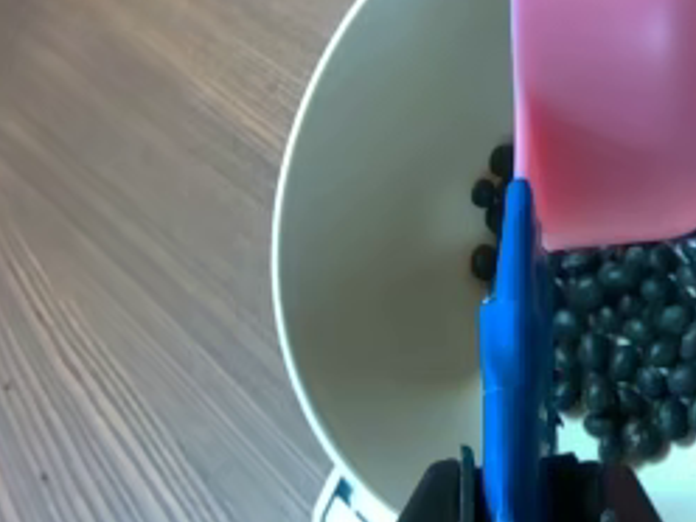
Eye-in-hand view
[request] The spot at pixel [214, 456] — depth in meters? Tell me briefly.
[reply] Its depth is about 0.391 metres.
[request] The spot at pixel [649, 29] — depth in meters? Tell me briefly.
[reply] Its depth is about 0.116 metres.
[request] The spot at pixel [666, 186] — depth in meters? Tell me briefly.
[reply] Its depth is about 0.124 metres.
[request] The spot at pixel [500, 453] — depth in meters? Tell me briefly.
[reply] Its depth is about 0.082 metres.
